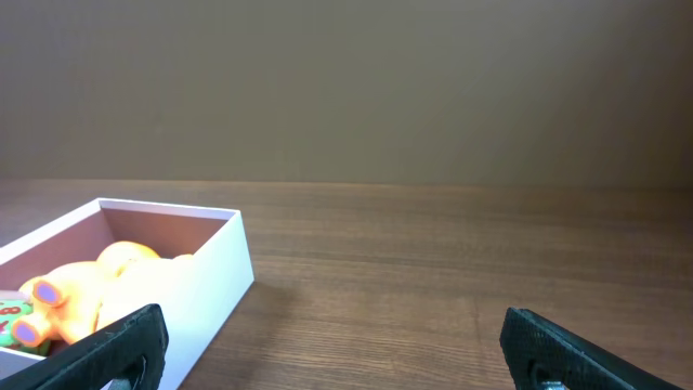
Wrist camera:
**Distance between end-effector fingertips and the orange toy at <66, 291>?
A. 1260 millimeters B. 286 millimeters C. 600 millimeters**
B. 286 millimeters

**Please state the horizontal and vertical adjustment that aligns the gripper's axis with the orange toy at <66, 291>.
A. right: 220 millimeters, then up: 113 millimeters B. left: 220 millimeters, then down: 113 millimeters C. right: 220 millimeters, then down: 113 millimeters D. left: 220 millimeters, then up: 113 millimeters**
B. left: 220 millimeters, then down: 113 millimeters

